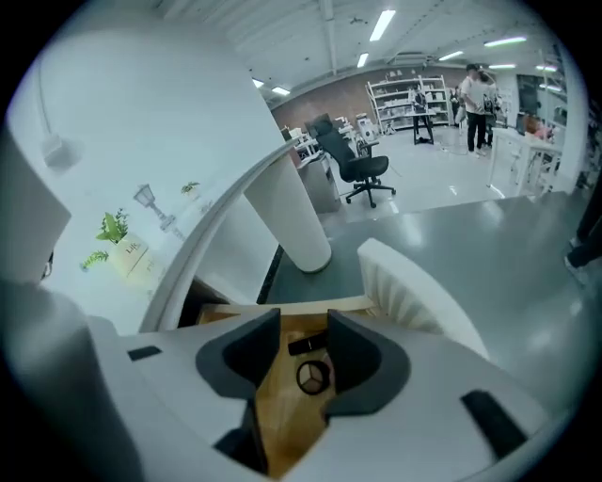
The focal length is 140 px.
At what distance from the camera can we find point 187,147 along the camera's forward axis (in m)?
0.55

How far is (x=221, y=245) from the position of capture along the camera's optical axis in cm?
67.9

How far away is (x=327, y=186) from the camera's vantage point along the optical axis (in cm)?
164.8

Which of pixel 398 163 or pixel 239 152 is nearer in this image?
pixel 239 152

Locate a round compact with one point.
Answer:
[313,377]

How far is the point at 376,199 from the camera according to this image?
1.70m

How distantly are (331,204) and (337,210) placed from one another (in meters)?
0.12

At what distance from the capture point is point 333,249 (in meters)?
1.05

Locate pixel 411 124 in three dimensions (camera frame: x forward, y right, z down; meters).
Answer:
(3.352, 3.659, -3.932)

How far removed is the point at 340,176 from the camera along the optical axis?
1.65 metres

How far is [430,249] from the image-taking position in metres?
0.72

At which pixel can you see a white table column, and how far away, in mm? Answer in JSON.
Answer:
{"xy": [295, 220], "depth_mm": 686}

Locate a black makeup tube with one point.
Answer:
[308,344]

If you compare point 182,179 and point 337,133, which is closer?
point 182,179

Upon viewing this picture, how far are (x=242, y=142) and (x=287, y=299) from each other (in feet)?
3.99

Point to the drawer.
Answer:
[413,287]

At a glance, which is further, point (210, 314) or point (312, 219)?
point (312, 219)

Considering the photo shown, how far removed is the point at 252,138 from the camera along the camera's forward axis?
1.06 meters

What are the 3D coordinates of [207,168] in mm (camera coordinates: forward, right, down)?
(667, -551, -408)

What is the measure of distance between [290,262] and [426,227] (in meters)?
1.07

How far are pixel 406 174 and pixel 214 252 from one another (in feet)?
8.52
